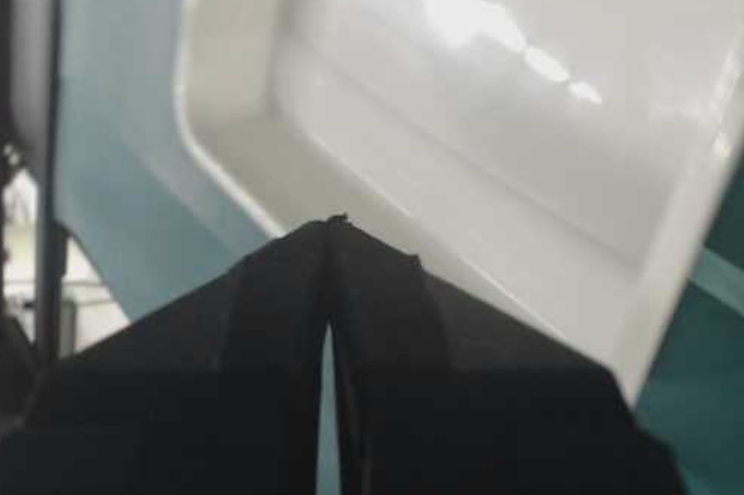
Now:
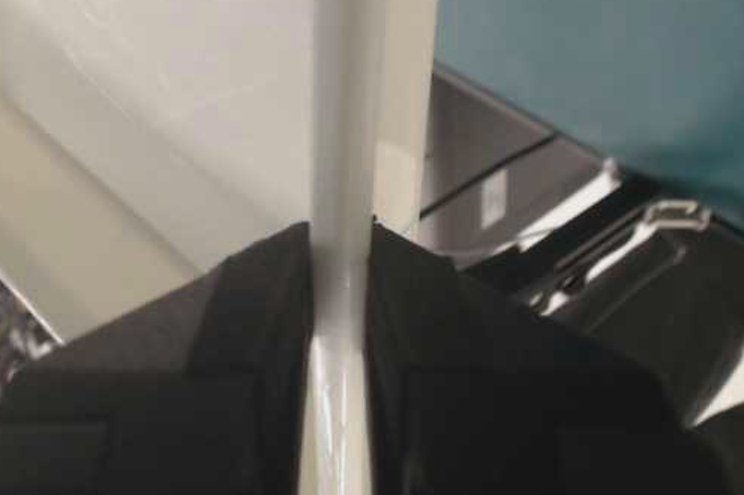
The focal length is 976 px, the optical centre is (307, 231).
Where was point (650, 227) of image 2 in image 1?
out of view
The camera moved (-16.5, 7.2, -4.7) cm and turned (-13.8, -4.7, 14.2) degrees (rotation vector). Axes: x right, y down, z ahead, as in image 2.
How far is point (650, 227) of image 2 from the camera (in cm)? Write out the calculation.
Match in image 1: out of view, so can't triangulate
Estimated depth: about 61.1 cm
